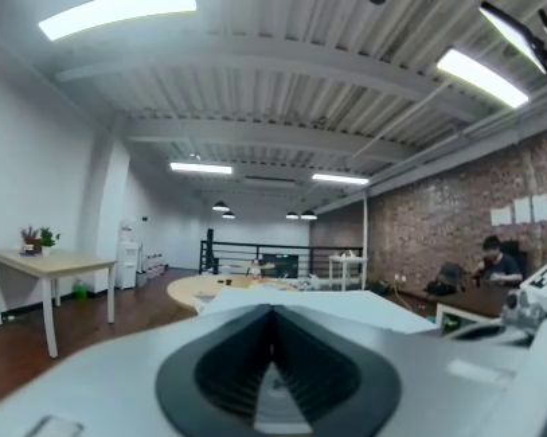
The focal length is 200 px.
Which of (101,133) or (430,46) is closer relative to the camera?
(430,46)

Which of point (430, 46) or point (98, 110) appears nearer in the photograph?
point (430, 46)

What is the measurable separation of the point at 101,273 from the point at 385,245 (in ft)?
18.001

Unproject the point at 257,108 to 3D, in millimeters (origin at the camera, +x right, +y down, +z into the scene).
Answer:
(-222, -1553, 2629)

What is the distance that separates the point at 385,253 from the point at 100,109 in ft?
19.921

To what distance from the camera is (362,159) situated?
4081 mm

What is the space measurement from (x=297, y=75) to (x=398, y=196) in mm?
3388

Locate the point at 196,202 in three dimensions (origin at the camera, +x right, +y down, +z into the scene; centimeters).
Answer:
(-205.3, -42.5, 523.1)

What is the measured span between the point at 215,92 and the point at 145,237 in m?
3.427

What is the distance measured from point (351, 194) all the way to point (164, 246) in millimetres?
5159

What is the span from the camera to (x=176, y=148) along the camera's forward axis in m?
3.873

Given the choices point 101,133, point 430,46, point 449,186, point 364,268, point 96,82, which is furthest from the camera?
point 364,268

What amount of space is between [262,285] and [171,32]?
2451 mm

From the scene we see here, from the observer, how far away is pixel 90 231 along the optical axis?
234.1 centimetres

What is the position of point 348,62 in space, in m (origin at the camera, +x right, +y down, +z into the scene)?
(0.713, -1.441, 1.540)

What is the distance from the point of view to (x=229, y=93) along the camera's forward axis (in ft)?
7.582

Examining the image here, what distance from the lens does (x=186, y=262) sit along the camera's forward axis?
5.253m

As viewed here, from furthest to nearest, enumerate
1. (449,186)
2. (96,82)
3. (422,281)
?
1. (422,281)
2. (449,186)
3. (96,82)

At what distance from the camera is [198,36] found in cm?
139.3

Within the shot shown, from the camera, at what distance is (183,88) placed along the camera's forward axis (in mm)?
2167

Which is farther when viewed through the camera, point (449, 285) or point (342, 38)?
point (449, 285)

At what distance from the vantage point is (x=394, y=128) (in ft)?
9.342

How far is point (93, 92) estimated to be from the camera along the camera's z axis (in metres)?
1.931
